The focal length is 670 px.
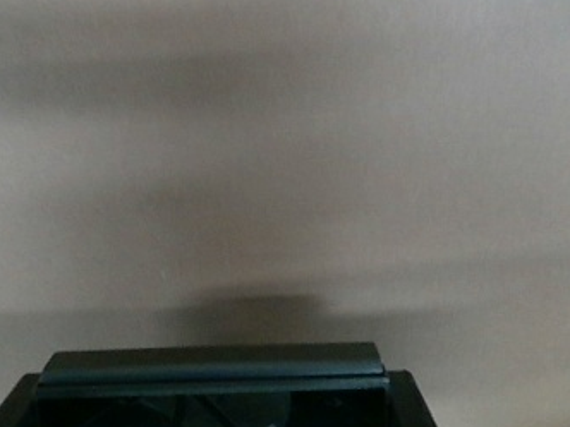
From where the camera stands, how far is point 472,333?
0.17m

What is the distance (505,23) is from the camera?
14.6 cm

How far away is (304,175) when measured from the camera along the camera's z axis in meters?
0.16

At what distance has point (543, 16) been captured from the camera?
0.478 feet

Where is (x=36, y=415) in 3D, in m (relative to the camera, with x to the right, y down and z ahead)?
(-0.052, 0.042, 0.140)

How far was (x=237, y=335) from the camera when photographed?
0.17 m

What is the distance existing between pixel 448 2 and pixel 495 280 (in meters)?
0.07

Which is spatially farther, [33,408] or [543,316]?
[543,316]

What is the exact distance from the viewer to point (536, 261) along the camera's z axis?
0.17 m

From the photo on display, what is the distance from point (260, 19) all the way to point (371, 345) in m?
0.08

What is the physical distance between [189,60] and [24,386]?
0.08 meters

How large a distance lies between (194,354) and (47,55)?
7.5 centimetres

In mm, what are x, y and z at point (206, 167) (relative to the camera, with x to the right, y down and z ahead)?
(-19, -11, 157)

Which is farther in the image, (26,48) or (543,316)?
(543,316)

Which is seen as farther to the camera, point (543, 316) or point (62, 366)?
point (543, 316)

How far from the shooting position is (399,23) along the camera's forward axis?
0.14 m

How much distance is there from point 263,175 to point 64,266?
55 mm

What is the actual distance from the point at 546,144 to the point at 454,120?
0.91 inches

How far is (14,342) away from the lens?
0.566 ft

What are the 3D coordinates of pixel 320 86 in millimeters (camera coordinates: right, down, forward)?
(8, -29, 150)

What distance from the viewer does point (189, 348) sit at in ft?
0.49
